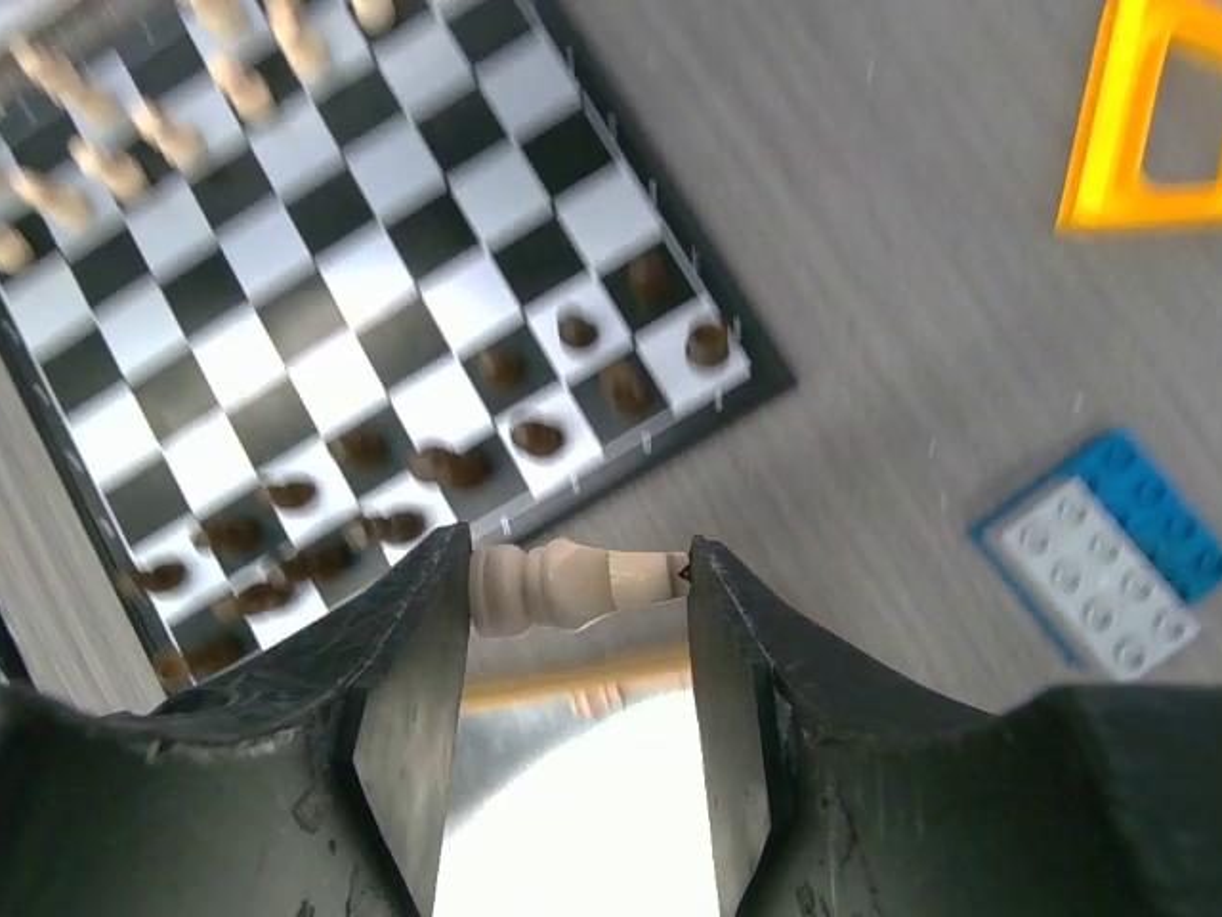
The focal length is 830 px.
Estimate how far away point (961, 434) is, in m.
0.321
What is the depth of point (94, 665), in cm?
35.4
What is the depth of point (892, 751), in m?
0.049
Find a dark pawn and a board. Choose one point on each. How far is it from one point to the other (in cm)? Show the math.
Dark pawn: at (537, 438), depth ≈ 31.9 cm
Board: at (266, 310), depth ≈ 33.8 cm
Offset in the image plane ≈ 12.5 cm
Depth offset = 33.8 - 31.9 = 1.9 cm
Straight-line distance = sqrt(offset in the image plane^2 + depth offset^2) = sqrt(12.5^2 + 1.9^2) = 12.6 cm
